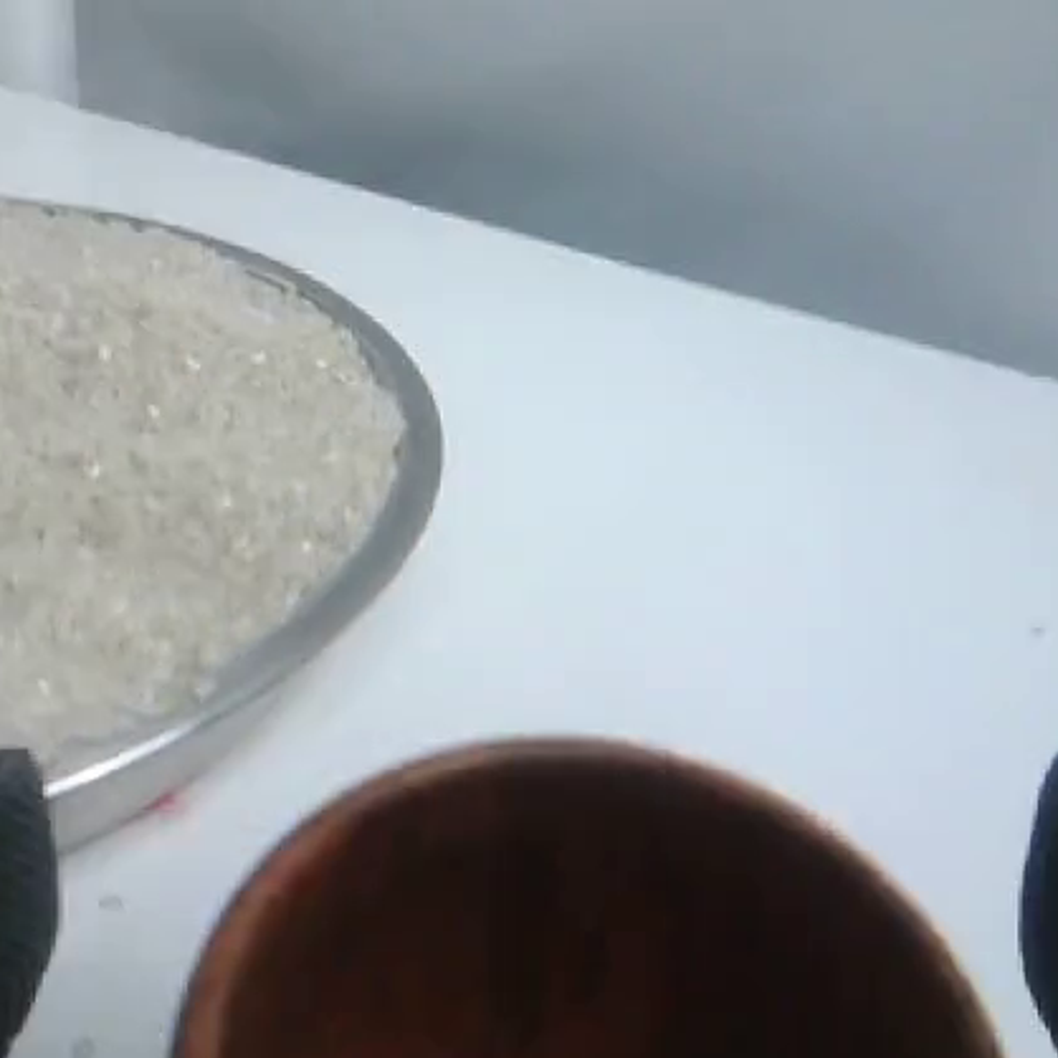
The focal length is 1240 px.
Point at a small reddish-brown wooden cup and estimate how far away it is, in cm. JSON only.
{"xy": [588, 990], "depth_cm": 13.7}
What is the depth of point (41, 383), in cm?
28.6
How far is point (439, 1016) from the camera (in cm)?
13.5
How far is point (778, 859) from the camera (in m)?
0.123
